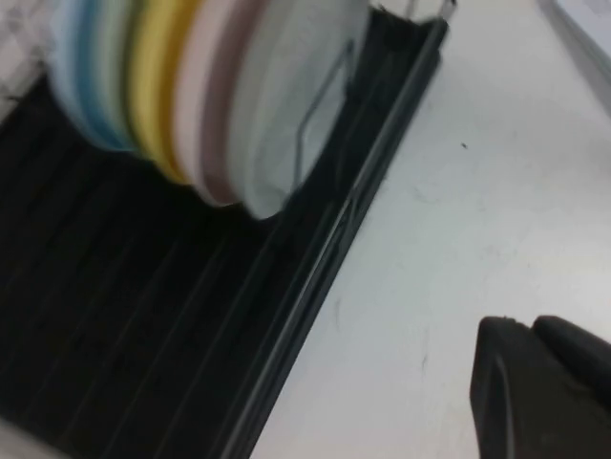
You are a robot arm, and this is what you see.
* **farther target (point column 471, row 117, point column 518, row 360):** Point column 471, row 117
* **farther target (point column 592, row 103, point column 523, row 416):** Point column 592, row 103
* **distance from point column 592, row 103 to point column 544, row 295:** 16.6 centimetres
